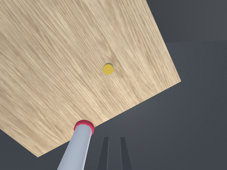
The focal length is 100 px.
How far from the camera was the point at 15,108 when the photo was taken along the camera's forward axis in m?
0.45

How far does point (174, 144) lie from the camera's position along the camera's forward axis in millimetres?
1688

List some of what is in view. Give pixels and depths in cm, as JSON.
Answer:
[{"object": "cylinder", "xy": [108, 68], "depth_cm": 35.3}]

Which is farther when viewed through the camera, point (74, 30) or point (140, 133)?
point (140, 133)

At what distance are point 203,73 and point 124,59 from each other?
1377 millimetres

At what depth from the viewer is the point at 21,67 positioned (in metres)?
0.39

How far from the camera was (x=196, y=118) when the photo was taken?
150.0cm

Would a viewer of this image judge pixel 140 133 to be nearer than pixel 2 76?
No

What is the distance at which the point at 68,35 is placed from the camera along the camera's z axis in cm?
34.7

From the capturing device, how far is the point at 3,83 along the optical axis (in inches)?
16.07

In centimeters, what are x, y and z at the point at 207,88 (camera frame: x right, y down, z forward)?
(120.9, 4.3, 133.4)

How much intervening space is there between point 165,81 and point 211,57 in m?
1.26

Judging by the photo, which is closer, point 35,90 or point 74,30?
point 74,30

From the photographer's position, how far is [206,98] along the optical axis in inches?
54.68

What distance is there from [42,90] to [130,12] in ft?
1.42

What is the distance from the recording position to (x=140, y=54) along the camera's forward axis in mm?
369

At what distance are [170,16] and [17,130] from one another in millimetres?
1153

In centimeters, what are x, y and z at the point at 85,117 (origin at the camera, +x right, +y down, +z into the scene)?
(-12.6, 14.4, 46.5)
